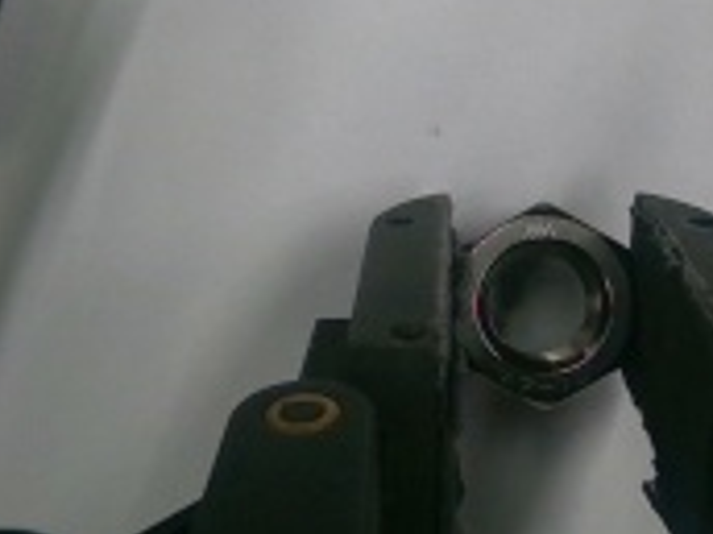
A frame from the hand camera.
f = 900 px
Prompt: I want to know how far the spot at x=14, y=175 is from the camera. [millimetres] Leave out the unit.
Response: 115

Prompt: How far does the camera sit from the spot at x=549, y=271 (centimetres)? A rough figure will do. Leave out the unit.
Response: 9

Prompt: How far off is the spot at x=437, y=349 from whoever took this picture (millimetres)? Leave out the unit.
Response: 71

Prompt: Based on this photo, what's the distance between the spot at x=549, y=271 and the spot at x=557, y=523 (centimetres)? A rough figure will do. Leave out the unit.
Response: 4

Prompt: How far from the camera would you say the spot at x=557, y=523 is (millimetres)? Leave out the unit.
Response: 114

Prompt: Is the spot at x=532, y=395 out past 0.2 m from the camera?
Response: no

